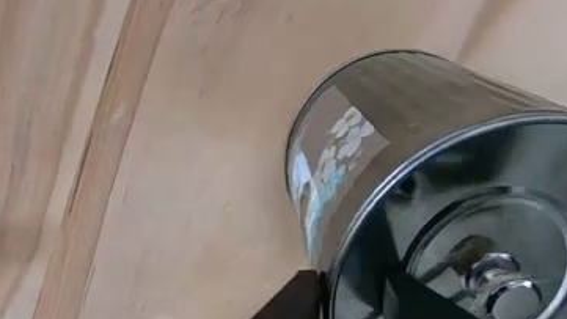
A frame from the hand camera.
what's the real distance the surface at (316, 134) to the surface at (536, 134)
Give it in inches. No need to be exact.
2 inches.

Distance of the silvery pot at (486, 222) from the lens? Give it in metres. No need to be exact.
0.10 metres.

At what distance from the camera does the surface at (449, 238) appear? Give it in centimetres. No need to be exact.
10 centimetres.

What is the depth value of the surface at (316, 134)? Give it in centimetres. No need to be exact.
14 centimetres.

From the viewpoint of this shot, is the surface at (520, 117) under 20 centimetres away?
Yes.

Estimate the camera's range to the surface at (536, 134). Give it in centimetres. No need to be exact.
9 centimetres.

